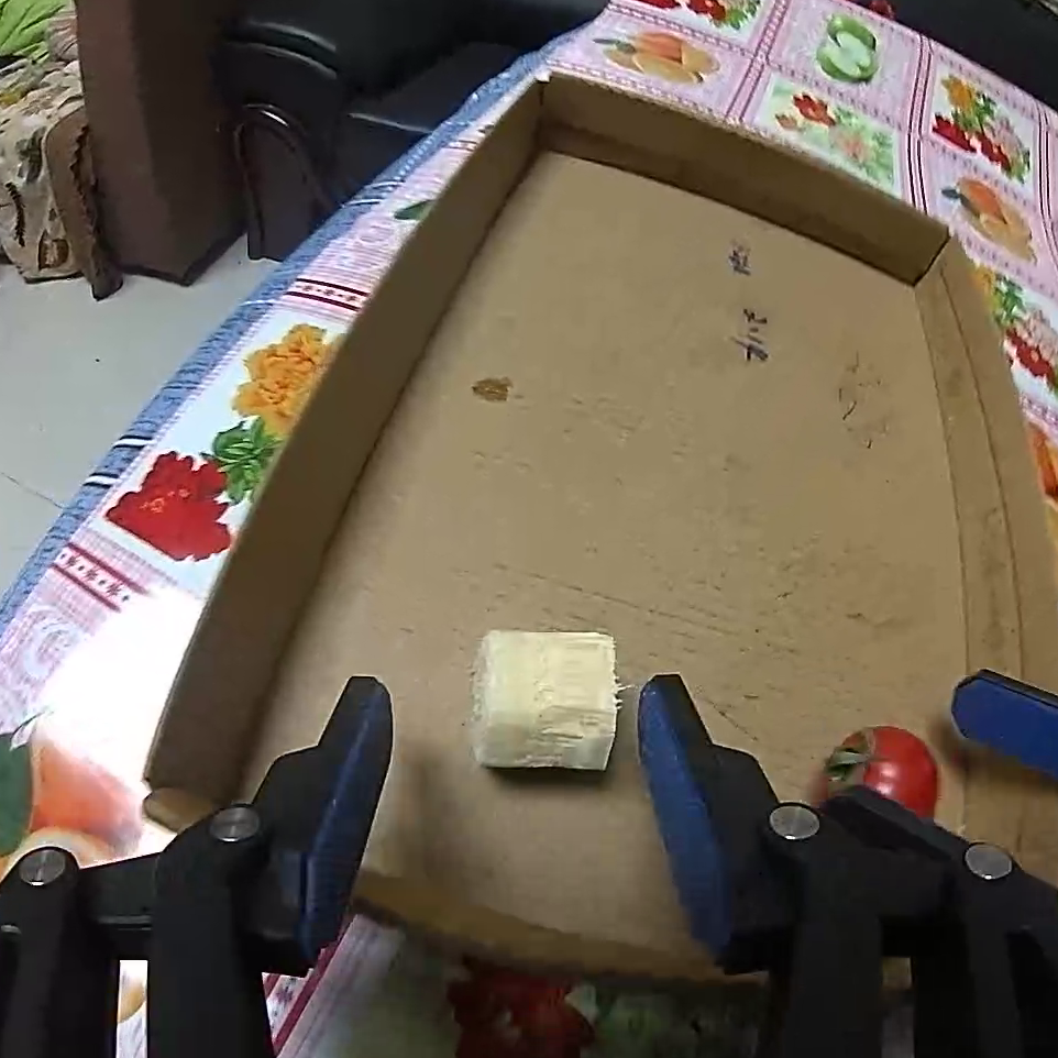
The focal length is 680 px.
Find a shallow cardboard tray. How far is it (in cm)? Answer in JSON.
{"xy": [992, 414], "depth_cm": 19.9}
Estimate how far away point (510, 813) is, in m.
0.141
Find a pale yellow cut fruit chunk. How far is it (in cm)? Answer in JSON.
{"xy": [547, 700], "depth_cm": 12.5}
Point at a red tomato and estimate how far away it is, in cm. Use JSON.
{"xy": [890, 772], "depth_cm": 12.4}
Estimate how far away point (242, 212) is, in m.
1.292
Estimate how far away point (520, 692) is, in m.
0.125
